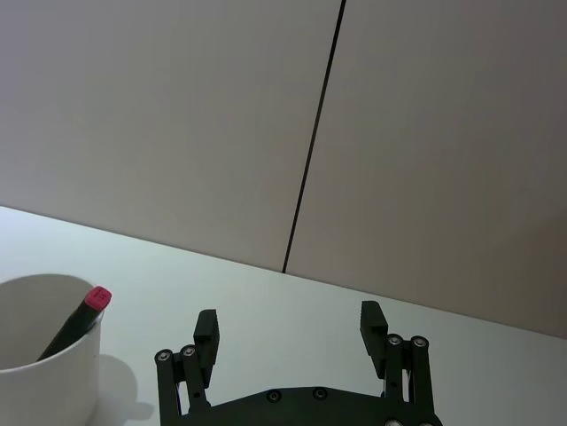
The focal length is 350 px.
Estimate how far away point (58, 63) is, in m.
0.403
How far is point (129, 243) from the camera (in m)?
0.483
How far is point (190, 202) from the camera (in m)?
0.456
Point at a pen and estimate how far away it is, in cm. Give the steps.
Location: (77, 318)
Edge pixels: (67, 320), (84, 334)
Size in pixels = √((84 - 67)² + (334 - 320)²) = 22 px
Physical size ≈ 1.4 cm
Distance = focal length · physical size / size in pixels = 350 · 1.4 / 22 = 22.3 cm
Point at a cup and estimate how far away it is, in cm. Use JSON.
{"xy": [43, 382], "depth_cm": 21.2}
